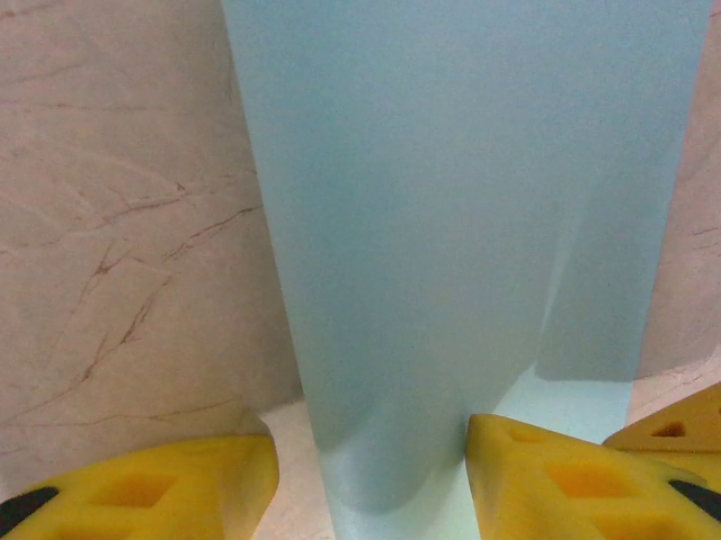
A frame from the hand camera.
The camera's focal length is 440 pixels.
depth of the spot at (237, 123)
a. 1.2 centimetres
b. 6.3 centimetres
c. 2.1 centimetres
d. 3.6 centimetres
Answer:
b
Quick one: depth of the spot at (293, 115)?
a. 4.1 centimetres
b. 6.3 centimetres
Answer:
b
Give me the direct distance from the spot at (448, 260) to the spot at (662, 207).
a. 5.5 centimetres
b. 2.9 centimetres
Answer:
a
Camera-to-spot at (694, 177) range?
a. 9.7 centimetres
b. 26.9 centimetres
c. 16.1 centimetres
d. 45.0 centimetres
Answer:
a
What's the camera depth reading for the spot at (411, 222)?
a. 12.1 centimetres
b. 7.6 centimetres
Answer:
b
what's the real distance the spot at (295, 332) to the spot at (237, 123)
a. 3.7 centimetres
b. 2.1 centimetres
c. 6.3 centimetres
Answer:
a
